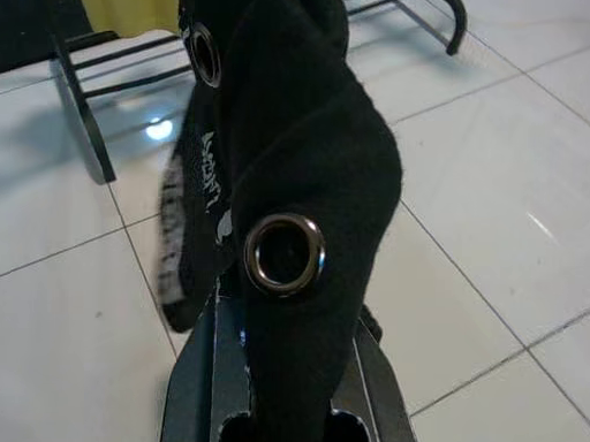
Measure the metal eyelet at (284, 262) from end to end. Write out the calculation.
Real size ≈ 1.2 cm
Endpoints: (284, 214), (284, 296)
Size in the image = 296 - 214 = 82 px
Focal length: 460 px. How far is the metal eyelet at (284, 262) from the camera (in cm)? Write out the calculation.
Depth = focal length · real size / size in the image = 460 · 1.2 / 82 = 6.7 cm
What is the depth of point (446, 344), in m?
0.742
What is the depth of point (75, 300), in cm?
81.0
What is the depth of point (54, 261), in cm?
85.3
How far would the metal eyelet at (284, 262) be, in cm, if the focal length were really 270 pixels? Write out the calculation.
Depth = focal length · real size / size in the image = 270 · 1.2 / 82 = 4.0 cm
